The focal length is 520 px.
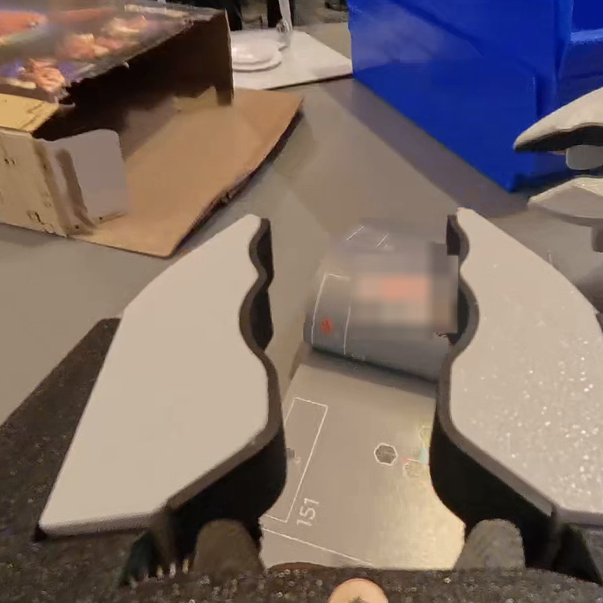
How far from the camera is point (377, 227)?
0.307 m

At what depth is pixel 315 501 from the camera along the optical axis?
234 millimetres

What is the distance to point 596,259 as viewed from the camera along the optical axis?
34.6 centimetres

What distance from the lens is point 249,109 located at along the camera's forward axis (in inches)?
19.67

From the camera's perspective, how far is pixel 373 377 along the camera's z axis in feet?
0.903

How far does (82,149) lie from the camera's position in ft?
1.099

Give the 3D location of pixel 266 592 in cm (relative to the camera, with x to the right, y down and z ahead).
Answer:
(-0.3, 2.8, 5.5)

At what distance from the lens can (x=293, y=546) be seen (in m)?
0.222

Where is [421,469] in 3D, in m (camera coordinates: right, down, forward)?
(0.057, 0.076, 0.243)

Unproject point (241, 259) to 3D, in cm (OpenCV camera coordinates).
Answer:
(-1.1, -0.9, 10.9)

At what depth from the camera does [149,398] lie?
0.081m

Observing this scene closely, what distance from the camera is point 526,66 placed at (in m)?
0.336
